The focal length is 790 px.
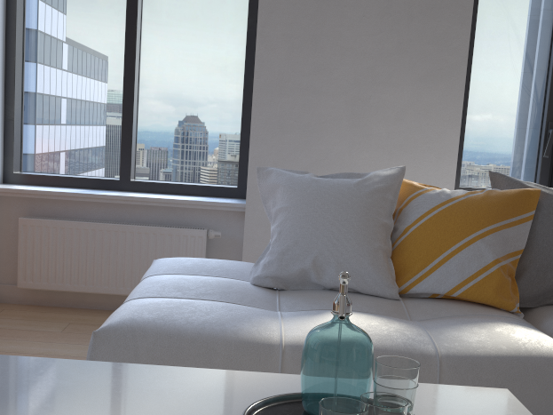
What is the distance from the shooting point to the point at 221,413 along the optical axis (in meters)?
1.38

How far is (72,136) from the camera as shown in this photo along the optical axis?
4.25 metres

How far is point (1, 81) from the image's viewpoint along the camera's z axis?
404 cm

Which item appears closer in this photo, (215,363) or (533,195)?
(215,363)

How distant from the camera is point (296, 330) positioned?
7.02ft

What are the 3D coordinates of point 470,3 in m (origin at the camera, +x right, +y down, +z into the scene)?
(0.90, -0.94, 3.77)

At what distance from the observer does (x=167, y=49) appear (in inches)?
166

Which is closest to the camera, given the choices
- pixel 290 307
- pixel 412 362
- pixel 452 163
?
pixel 412 362

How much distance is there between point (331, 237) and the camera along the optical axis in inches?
104

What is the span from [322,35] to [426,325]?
1882mm

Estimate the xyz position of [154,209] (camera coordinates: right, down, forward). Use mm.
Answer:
(-622, 9, 3979)

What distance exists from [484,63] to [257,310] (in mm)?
2499

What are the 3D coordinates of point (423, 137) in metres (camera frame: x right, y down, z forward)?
(0.70, -0.33, 3.82)

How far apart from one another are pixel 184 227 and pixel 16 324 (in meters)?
0.93

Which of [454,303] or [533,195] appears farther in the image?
[533,195]

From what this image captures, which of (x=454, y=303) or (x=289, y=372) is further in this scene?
(x=454, y=303)

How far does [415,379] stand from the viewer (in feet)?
4.41

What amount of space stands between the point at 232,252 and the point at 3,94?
57.1 inches

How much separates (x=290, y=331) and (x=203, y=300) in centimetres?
37

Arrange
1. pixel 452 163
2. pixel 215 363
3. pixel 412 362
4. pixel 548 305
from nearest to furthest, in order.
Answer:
pixel 412 362
pixel 215 363
pixel 548 305
pixel 452 163

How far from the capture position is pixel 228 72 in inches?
167

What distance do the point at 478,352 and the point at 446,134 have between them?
75.0 inches

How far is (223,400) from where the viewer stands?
57.2 inches
